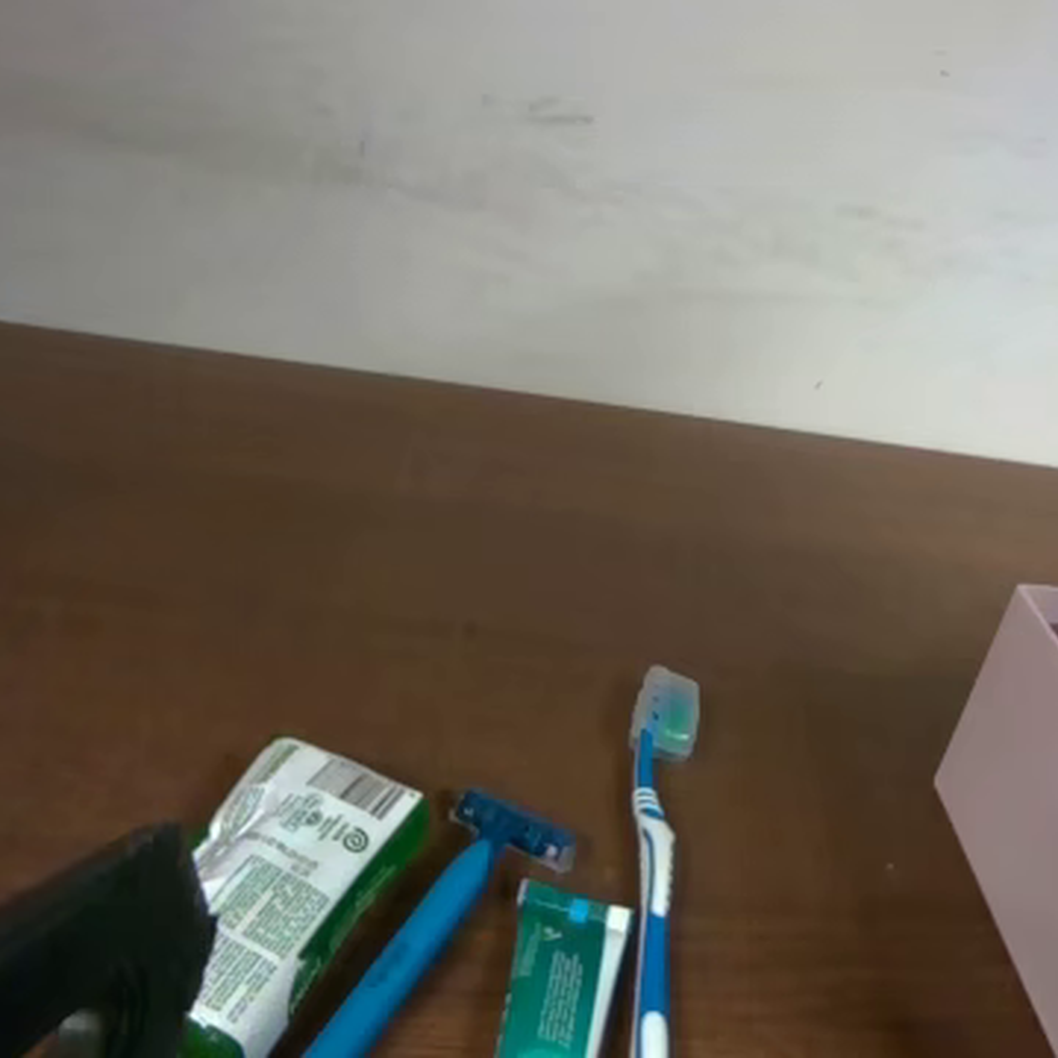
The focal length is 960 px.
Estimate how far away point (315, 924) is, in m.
0.239
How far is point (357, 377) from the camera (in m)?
0.598
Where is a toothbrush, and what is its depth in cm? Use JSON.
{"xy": [665, 700], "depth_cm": 36.0}
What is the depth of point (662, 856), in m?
0.300
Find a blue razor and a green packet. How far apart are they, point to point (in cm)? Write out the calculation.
Blue razor: pixel (509, 827), depth ~ 30.0 cm
Green packet: pixel (568, 950), depth ~ 26.5 cm
Difference in the image plane ~ 3.2 cm
Depth difference = 30.0 - 26.5 = 3.5 cm
Total distance = sqrt(difference in the image plane**2 + depth difference**2) = sqrt(3.2**2 + 3.5**2) = 4.7 cm
